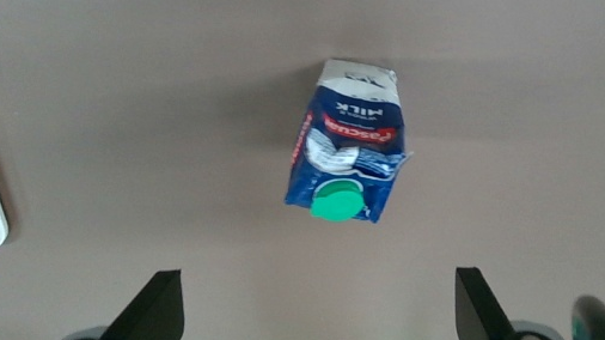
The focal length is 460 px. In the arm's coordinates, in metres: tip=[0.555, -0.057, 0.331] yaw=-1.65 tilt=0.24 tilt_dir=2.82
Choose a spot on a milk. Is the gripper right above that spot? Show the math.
Milk: at (347, 157)
Going straight down, the gripper lands at: (352, 67)
Error right in the image ~ 0.003 m
Error up in the image ~ -0.020 m
Image right, in the arm's axes = (cos(yaw), sin(yaw)) = (cos(-1.65), sin(-1.65)) = (-0.079, -0.997)
Image up, in the arm's axes = (-sin(yaw), cos(yaw)) = (0.997, -0.079)
Move = error right * image right + error up * image up = 0.003 * (-0.079, -0.997) + (-0.020) * (0.997, -0.079) = (-0.020, -0.001) m
Target = tip + move = (0.555, -0.057) + (-0.020, -0.001) = (0.535, -0.058) m
Length of the move = sqrt((-0.020)**2 + (-0.001)**2) = 0.02002 m
Lined up (within 0.02 m)? 0.02002 >= 0.02, so no
